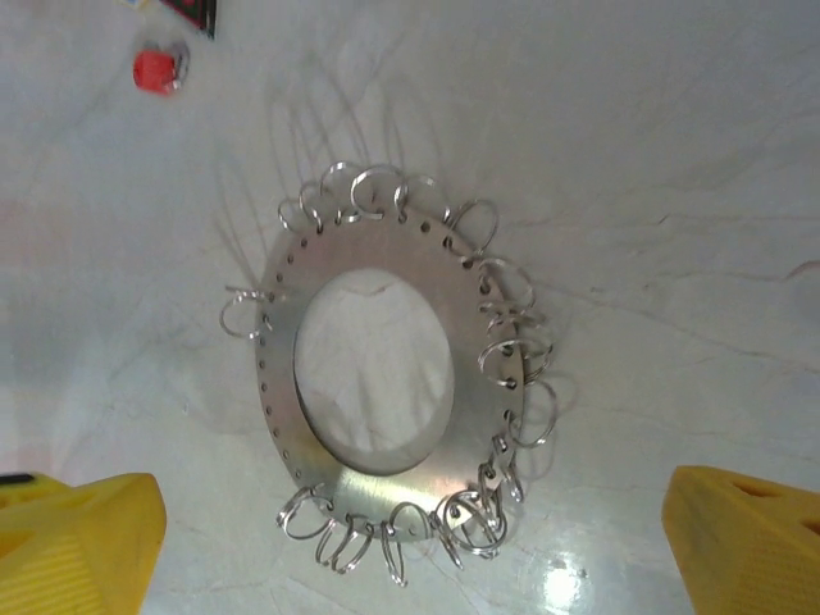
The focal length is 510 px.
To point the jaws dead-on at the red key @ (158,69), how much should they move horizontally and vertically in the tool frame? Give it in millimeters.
Left: 146 mm; up: 69 mm.

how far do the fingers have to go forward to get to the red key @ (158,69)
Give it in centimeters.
Around 25.5 cm.

